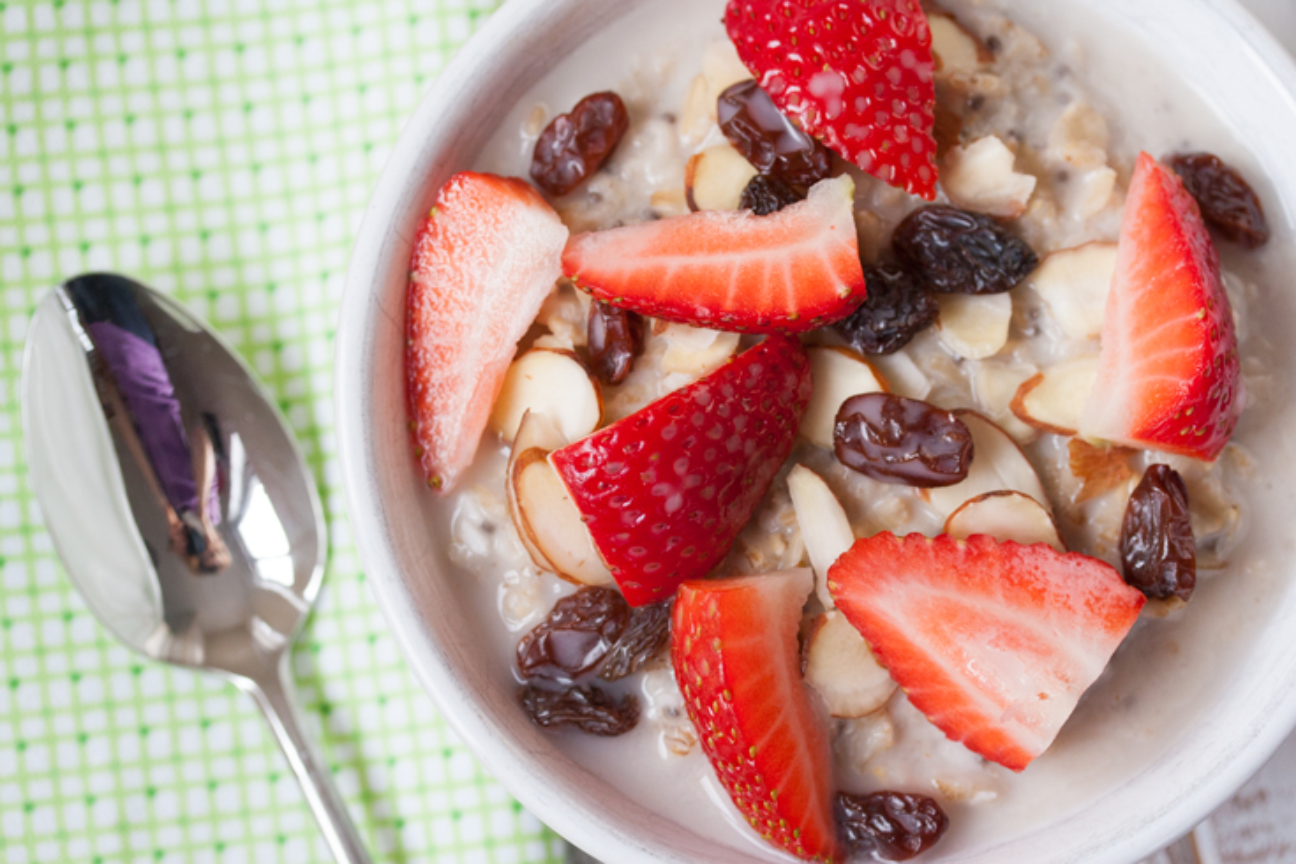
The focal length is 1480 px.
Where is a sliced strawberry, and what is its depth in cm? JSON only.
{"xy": [473, 307], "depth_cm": 15.8}
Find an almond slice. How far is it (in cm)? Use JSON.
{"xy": [549, 506], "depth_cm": 15.8}
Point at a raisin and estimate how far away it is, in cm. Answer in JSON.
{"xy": [961, 251], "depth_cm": 15.3}
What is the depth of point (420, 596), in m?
0.159
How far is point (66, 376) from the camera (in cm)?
17.7
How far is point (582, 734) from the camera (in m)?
0.164
